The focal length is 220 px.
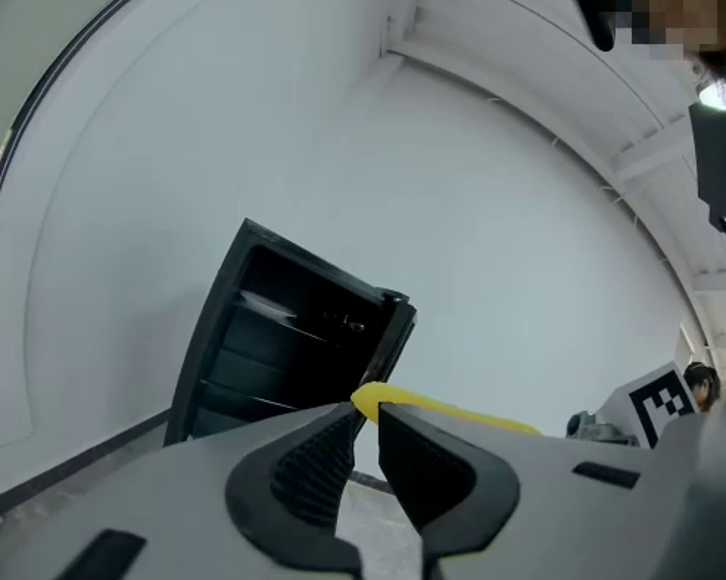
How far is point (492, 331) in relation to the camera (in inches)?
45.10

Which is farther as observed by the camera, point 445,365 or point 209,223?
point 445,365

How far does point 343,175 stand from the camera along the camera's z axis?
1.14m

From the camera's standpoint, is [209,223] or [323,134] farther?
[323,134]

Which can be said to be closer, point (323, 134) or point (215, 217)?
point (215, 217)

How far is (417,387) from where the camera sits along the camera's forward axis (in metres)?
1.12

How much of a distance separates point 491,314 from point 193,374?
51.83 inches

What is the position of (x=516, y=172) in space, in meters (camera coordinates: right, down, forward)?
(1.002, -0.772, 1.192)

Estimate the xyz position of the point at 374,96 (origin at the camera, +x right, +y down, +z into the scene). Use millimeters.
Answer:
(75, -1263, 1180)

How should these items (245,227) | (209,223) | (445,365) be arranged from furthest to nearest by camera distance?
1. (445,365)
2. (209,223)
3. (245,227)

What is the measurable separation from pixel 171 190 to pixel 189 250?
24.0 centimetres

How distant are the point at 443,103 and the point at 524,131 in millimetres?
648

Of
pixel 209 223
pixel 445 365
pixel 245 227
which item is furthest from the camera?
pixel 445 365

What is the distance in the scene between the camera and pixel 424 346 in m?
1.13

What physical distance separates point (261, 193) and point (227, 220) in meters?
0.30

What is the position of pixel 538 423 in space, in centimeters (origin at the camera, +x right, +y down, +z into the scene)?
(118.9, 90.7, 114.1)

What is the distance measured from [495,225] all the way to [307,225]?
1.07 metres

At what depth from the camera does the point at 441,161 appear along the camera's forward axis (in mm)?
1173

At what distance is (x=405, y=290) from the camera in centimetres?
113.5

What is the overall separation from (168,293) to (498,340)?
158.0cm

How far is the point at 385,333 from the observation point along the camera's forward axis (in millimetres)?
490

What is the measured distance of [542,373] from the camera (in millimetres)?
1151

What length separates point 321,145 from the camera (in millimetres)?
1137
